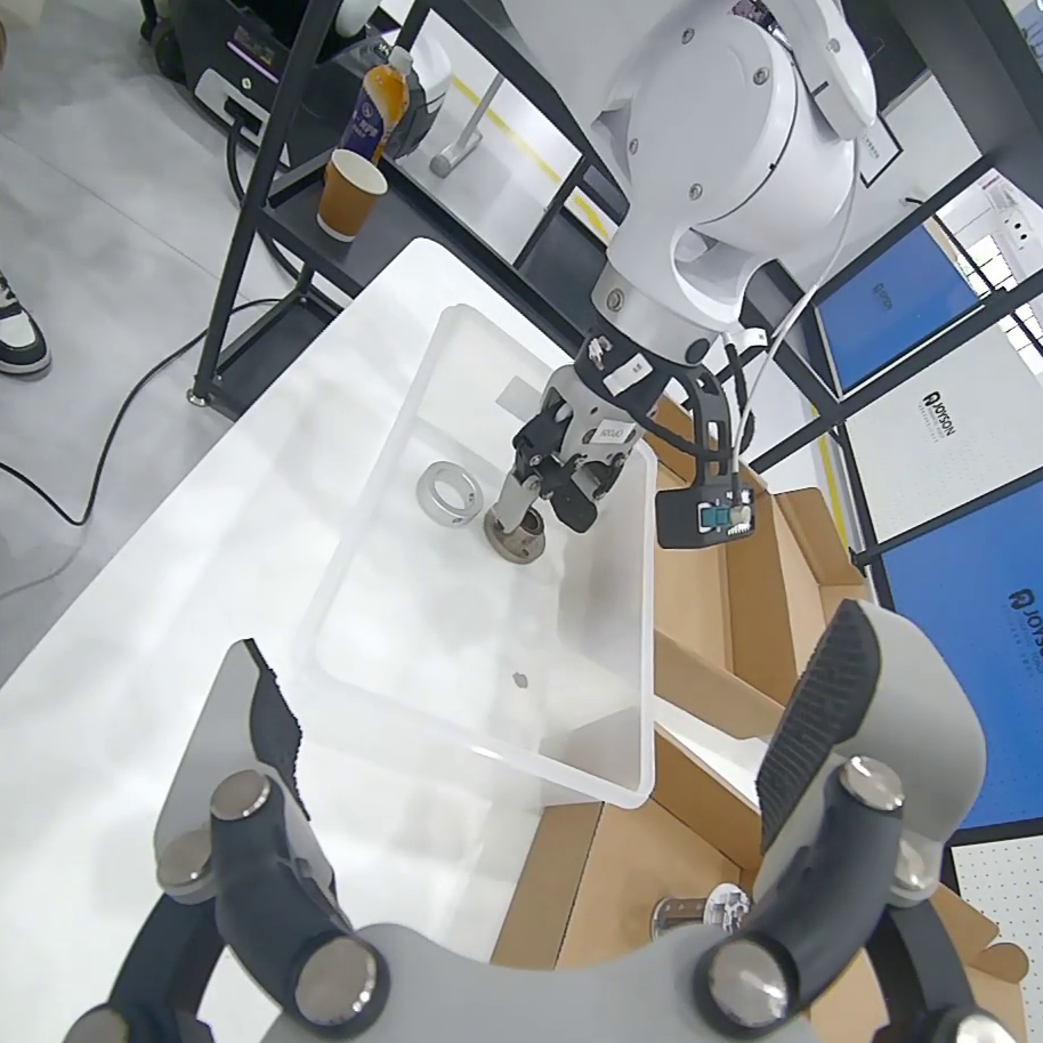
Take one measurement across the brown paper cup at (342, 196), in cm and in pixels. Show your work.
Real size: about 11.5 cm
Endpoints: (321, 228), (367, 160)
Size in the image = sqrt((367 - 321)^2 + (228 - 160)^2) = 82 px
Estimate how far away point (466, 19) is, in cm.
47.7
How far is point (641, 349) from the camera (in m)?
0.293
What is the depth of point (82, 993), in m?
0.193
